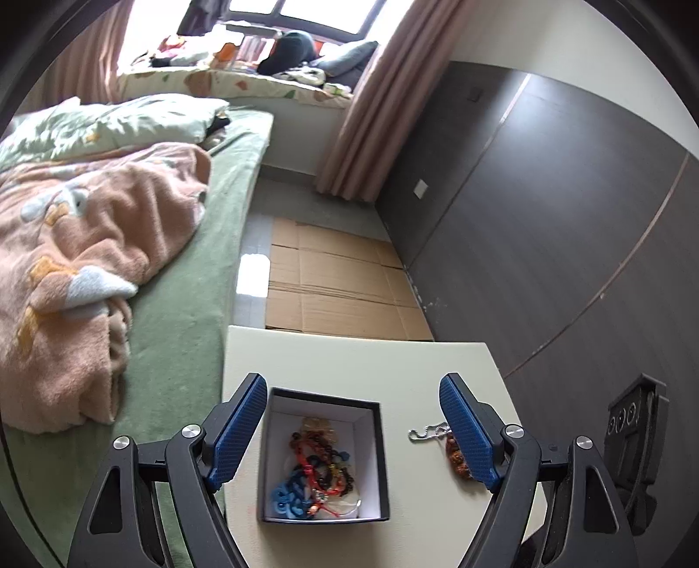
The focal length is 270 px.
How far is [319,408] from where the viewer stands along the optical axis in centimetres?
24.2

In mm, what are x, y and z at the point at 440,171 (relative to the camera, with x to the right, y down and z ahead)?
(434, -647, 1155)

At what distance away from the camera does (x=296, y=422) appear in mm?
251

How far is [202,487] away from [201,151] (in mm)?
604

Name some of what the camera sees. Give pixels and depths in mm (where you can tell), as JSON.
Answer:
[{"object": "bench", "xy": [350, 363], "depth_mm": 332}, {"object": "pink fleece blanket", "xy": [88, 227]}]

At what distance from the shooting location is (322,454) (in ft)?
0.751

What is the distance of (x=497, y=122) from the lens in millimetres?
804

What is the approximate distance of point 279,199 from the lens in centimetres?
139.6

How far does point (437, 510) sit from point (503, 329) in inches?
27.56

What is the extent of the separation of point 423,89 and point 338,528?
1.733 m

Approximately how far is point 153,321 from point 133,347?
0.140 ft

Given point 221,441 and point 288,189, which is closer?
point 221,441

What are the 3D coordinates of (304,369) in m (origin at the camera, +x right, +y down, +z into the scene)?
(-0.054, 0.076, 0.300)

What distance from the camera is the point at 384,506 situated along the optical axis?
0.177 metres

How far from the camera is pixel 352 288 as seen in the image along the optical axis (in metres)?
1.125

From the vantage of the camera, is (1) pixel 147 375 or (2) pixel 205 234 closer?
(1) pixel 147 375

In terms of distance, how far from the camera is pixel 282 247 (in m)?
1.137

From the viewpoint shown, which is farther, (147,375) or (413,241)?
(413,241)
